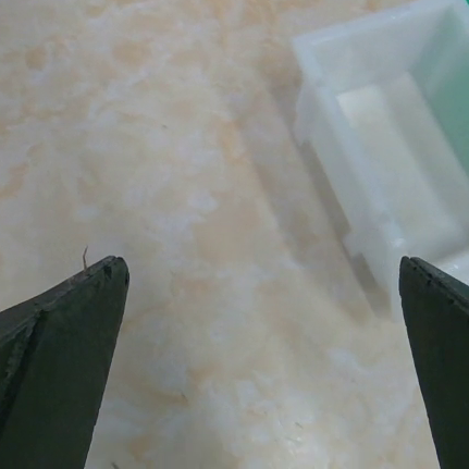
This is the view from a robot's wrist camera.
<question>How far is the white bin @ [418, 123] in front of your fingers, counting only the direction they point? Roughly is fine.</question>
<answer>roughly 20cm</answer>
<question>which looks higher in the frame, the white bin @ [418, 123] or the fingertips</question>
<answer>the white bin @ [418, 123]</answer>
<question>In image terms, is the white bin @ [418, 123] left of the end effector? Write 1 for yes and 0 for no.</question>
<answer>0</answer>
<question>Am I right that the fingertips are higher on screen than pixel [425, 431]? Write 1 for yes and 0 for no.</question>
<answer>1</answer>
